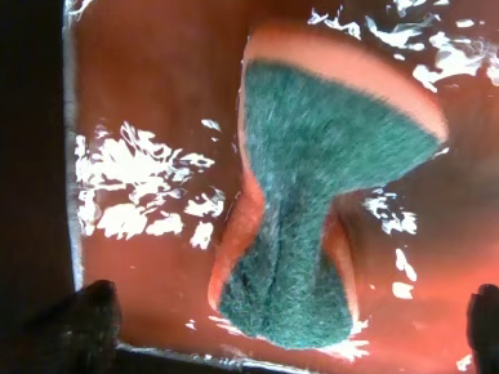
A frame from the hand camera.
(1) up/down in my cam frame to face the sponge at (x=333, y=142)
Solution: up
